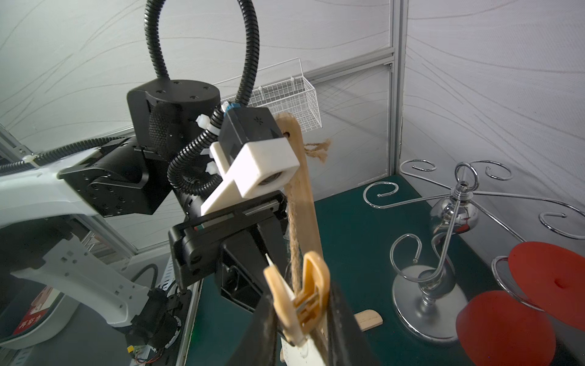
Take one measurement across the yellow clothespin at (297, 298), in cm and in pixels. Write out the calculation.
True span ≈ 2.1 cm
Edge pixels: (273, 306), (329, 289)
Span in pixels = √((329 − 273)² + (306 − 289)²) = 59 px
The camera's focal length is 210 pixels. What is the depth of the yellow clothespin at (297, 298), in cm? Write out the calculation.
Depth = focal length × true span ÷ span in pixels = 210 × 2.1 ÷ 59 = 7.5 cm
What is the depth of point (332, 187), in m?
0.77
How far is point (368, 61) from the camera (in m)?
0.56
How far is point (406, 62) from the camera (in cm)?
56.1
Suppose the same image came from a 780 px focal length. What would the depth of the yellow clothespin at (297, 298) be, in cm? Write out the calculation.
Depth = focal length × true span ÷ span in pixels = 780 × 2.1 ÷ 59 = 27.8 cm
